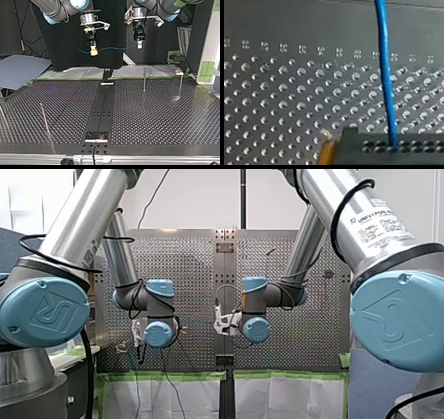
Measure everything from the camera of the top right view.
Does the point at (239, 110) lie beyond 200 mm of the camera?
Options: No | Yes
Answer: Yes
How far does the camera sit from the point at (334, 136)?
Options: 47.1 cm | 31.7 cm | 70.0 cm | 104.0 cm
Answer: 47.1 cm
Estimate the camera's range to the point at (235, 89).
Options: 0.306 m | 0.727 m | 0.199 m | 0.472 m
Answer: 0.472 m
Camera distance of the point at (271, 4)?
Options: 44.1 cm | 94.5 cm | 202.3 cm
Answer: 44.1 cm
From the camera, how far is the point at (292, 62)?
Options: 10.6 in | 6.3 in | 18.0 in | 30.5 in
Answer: 18.0 in
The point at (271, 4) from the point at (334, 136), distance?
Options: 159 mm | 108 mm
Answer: 159 mm
